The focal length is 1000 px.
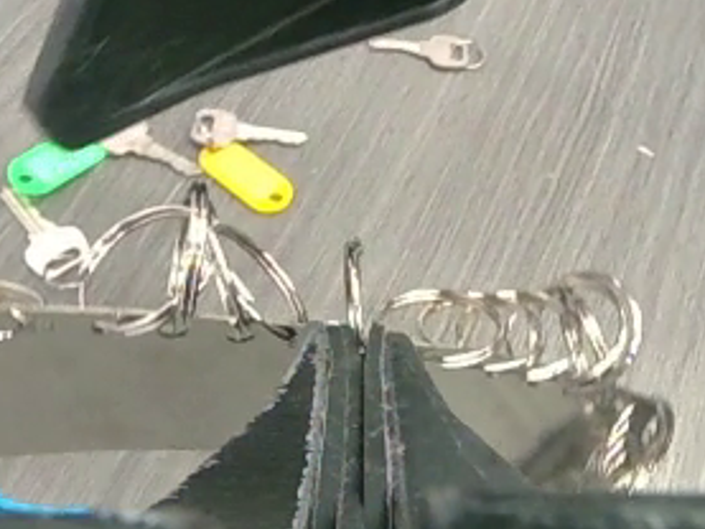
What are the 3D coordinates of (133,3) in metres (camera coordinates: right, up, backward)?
(-0.036, 0.043, -0.165)

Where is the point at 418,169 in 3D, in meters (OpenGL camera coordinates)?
(0.031, 0.045, -0.463)

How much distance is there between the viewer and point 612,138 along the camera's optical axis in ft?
1.60

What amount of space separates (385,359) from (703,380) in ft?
1.07

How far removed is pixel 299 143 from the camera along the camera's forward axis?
46.4 cm

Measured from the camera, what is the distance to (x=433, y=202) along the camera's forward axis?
1.488 ft

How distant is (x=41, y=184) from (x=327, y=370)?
13.38 inches

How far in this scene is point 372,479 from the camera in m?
0.09

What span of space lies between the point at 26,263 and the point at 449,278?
17.6cm

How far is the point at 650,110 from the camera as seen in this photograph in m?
0.50

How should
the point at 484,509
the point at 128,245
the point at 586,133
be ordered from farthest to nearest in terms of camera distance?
the point at 586,133 > the point at 128,245 > the point at 484,509

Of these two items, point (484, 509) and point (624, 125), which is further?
point (624, 125)

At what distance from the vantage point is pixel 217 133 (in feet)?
1.51

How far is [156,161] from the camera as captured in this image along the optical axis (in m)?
0.45

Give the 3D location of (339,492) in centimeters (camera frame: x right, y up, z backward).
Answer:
(-0.1, -1.9, -8.6)

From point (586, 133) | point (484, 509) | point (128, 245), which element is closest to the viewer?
point (484, 509)

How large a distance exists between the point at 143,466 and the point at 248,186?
0.13m

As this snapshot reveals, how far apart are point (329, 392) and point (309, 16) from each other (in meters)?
0.09

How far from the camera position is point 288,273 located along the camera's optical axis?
42.5cm

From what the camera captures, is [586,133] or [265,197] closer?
[265,197]

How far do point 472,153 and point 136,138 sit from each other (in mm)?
156

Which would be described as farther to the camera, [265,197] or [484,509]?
[265,197]

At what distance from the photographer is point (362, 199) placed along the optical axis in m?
0.45
